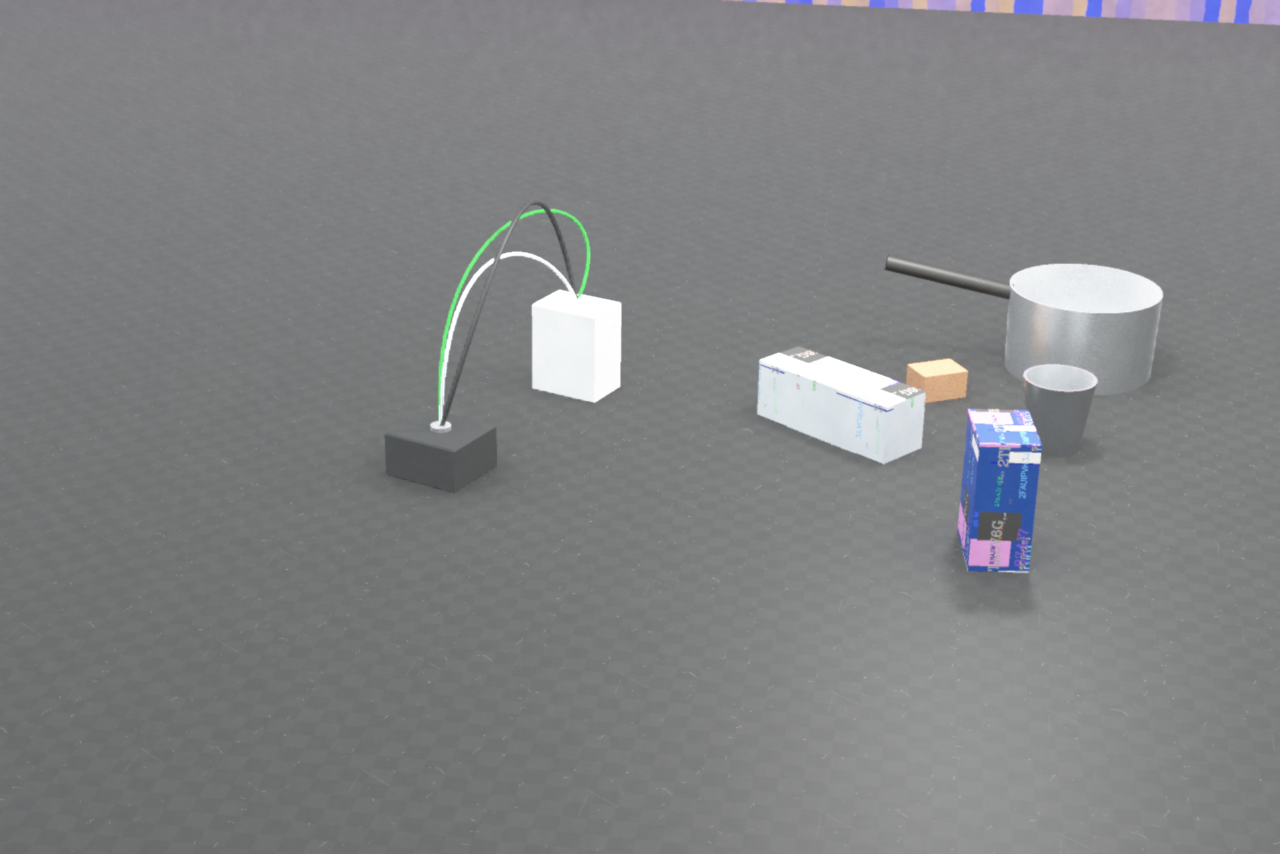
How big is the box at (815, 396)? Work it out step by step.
Real span ≈ 22.0 cm
Edges: (759, 376), (921, 433)
Span in the image = sqrt((921 - 759)^2 + (433 - 376)^2) = 172 px
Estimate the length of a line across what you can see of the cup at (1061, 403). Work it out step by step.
Real span ≈ 11.9 cm
Edges: (1061, 365), (1061, 457)
Span in the image = 457 - 365 = 92 px
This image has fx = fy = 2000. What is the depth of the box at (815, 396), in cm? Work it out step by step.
Depth = focal length * real span / span in the image = 2000 * 22.0 / 172 = 255.8 cm
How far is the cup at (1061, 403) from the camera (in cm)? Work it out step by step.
Depth = focal length * real span / span in the image = 2000 * 11.9 / 92 = 258.7 cm
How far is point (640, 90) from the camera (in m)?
4.12
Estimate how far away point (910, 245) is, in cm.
319.2
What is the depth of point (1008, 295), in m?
2.67
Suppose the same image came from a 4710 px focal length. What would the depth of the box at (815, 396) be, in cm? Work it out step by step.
Depth = focal length * real span / span in the image = 4710 * 22.0 / 172 = 602.4 cm
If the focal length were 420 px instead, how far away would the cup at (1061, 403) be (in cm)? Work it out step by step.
Depth = focal length * real span / span in the image = 420 * 11.9 / 92 = 54.3 cm
